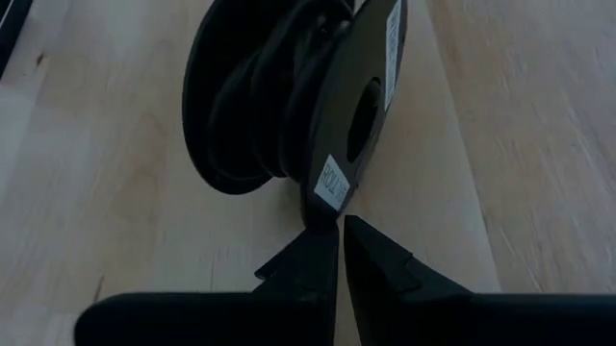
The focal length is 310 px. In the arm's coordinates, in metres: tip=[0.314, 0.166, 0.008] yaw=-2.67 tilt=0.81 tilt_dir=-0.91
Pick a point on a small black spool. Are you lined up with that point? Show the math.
Small black spool: pixel (294, 61)
Where the gripper would land if lowered straight down: (340, 227)
Offset right in the image: about -0.004 m
Offset up in the image: about 0.025 m
Image right, in the arm's axes = (cos(yaw), sin(yaw)) = (cos(-2.67), sin(-2.67)) = (-0.891, -0.454)
Image up, in the arm's axes = (-sin(yaw), cos(yaw)) = (0.454, -0.891)
Move = offset right * image right + offset up * image up = -0.004 * (-0.891, -0.454) + 0.025 * (0.454, -0.891) = (0.015, -0.020) m
New position = tip + move = (0.314, 0.166) + (0.015, -0.020) = (0.329, 0.146) m
Length of the move = sqrt(0.015^2 + (-0.020)^2) = 0.025 m
Lined up (within 0.02 m)? 0.025 >= 0.02, so no
